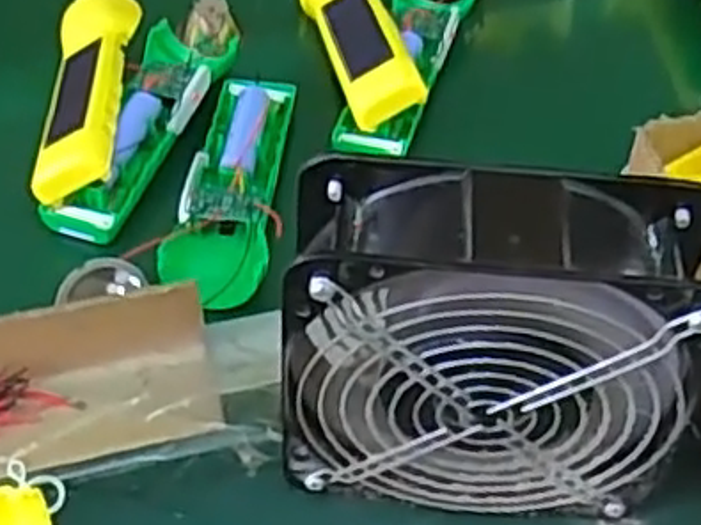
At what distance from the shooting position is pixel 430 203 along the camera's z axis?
0.38 meters

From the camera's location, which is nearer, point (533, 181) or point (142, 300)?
point (533, 181)

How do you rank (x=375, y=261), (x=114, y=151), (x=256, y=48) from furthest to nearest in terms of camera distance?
(x=256, y=48) → (x=114, y=151) → (x=375, y=261)

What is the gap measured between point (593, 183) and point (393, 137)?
9.72 inches

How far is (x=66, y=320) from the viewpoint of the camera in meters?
0.46

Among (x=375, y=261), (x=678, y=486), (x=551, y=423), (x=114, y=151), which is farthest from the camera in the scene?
(x=114, y=151)

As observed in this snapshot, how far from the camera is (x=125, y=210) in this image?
558mm

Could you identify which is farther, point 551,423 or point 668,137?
point 668,137

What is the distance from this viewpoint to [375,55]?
610 millimetres

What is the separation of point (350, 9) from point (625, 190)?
0.32 metres

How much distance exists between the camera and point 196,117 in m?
0.60

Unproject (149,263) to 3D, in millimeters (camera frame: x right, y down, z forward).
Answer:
(-97, 0, 510)

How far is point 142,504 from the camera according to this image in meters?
0.44

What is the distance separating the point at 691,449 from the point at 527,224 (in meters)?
0.16

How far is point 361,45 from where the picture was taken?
62.0cm

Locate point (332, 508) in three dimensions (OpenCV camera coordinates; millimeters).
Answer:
(-7, 103, 444)

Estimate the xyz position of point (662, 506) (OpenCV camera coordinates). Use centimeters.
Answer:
(13.2, 10.3, 44.9)

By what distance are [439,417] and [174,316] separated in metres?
0.14

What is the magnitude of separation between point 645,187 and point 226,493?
0.21 m

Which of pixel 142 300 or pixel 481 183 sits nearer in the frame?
pixel 481 183

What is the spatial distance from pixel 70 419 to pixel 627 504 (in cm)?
24.1

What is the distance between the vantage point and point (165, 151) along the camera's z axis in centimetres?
58.6

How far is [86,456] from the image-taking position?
1.496 feet
